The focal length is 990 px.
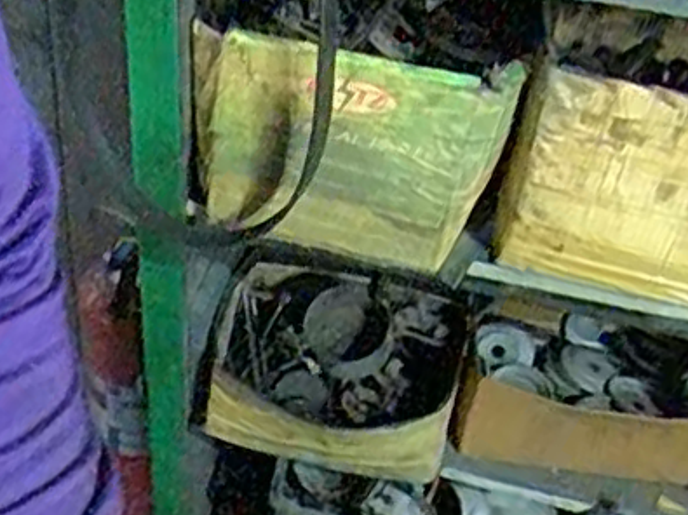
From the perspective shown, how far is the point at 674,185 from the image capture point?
761 millimetres

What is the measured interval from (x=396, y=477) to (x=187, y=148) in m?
0.402

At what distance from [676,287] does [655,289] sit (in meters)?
0.016

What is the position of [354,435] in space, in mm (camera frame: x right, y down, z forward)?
(9, 168, 930)

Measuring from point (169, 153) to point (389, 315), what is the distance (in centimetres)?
32.5

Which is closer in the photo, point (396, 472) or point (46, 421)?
point (46, 421)

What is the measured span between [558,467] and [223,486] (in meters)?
0.357

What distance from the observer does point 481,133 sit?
0.757m

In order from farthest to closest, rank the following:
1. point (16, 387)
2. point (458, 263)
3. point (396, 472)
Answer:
point (396, 472) → point (458, 263) → point (16, 387)

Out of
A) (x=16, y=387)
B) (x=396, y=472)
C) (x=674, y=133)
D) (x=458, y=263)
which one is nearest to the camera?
(x=16, y=387)

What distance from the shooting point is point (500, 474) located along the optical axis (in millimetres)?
1034

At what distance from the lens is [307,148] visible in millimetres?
782

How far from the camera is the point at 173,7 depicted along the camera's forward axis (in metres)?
0.767

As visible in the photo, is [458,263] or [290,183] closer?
[290,183]

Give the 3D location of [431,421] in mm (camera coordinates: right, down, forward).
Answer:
(82, 157, 948)

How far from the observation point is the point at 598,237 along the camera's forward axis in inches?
31.91

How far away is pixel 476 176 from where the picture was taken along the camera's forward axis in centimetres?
77.6

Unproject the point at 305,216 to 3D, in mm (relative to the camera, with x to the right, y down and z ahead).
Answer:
(-33, -35, 836)

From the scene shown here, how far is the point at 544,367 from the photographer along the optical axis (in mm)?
1079

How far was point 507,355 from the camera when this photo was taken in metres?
1.081

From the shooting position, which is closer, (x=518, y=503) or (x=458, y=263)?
(x=458, y=263)

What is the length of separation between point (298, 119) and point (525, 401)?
421mm

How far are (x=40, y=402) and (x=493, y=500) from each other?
0.785 meters
